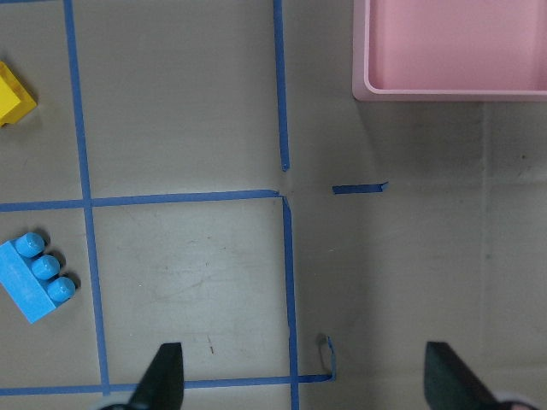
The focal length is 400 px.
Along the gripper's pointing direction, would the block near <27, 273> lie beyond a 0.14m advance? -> Yes
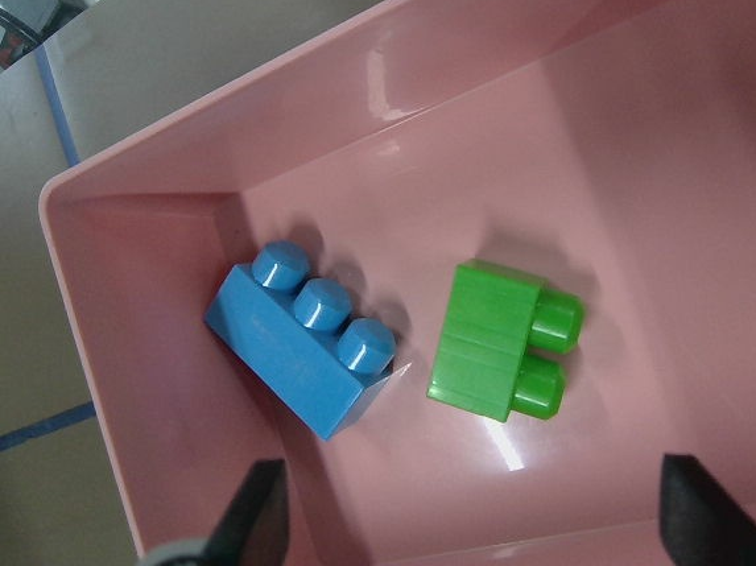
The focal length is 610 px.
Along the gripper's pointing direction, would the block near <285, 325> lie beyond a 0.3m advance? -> No
